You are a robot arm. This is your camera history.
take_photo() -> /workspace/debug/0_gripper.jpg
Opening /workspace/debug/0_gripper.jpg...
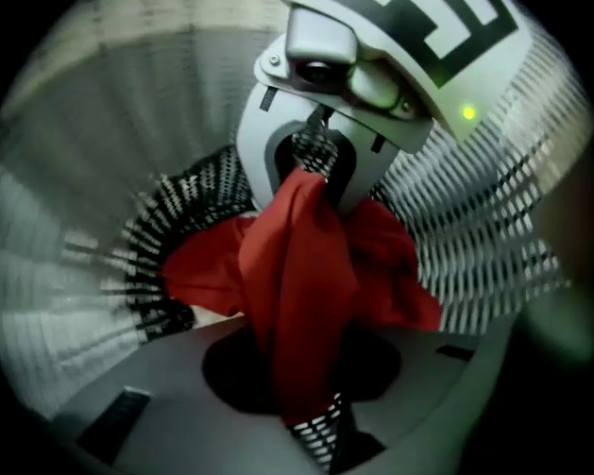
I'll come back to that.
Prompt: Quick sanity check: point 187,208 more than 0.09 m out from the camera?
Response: yes

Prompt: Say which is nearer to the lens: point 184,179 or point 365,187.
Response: That's point 365,187.

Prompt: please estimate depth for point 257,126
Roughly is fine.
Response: About 0.07 m.

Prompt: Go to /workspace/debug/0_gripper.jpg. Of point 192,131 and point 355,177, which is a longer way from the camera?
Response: It would be point 192,131.

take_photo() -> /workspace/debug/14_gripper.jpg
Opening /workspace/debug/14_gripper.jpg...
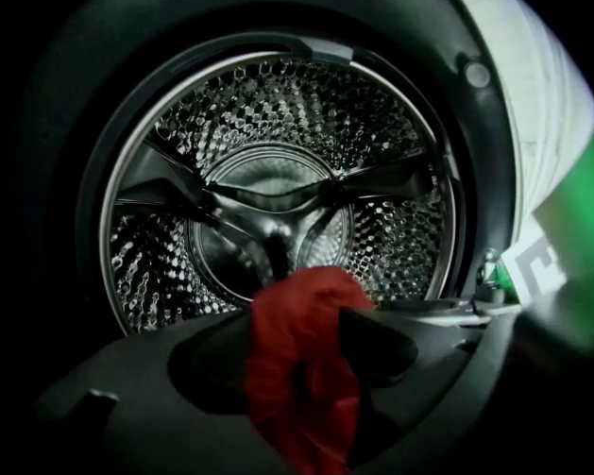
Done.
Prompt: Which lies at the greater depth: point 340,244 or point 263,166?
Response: Point 340,244 is further.

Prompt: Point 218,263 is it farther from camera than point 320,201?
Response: no

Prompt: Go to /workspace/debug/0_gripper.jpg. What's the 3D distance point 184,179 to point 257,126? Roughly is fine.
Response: The distance is about 0.15 m.

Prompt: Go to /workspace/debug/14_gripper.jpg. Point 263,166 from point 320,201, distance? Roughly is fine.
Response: About 0.20 m.

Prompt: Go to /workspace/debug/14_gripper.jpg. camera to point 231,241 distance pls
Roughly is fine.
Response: Looks like 0.37 m.

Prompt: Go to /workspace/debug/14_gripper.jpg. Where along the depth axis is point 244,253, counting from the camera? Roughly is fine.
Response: Close to 0.38 m.

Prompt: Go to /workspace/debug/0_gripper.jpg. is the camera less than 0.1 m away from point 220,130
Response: no

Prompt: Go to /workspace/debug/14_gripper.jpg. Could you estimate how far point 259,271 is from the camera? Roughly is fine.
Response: It's about 0.39 m away.

